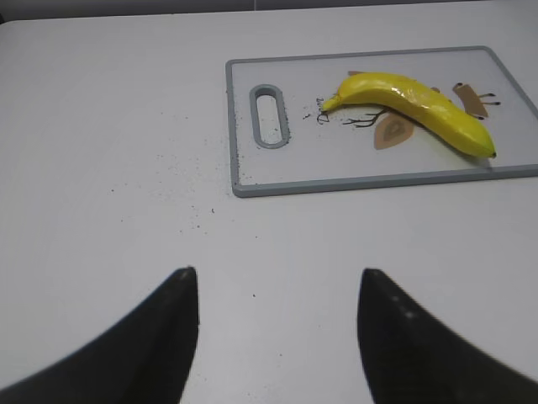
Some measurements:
How far apart are the jaw tips and the cutting board at <370, 180>? Answer: 0.316 m
